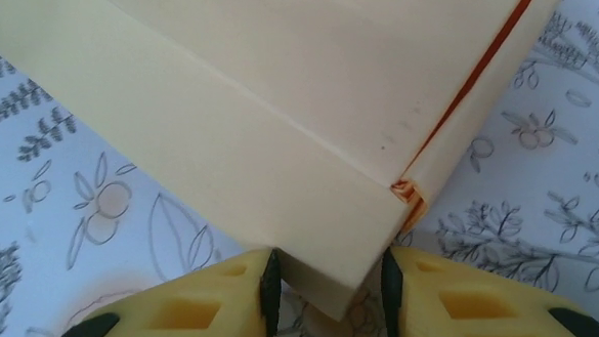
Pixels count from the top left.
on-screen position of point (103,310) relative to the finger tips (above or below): below
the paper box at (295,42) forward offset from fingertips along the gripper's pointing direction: 0.016 m
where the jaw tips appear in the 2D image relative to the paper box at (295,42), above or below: below
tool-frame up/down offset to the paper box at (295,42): up 0.049 m
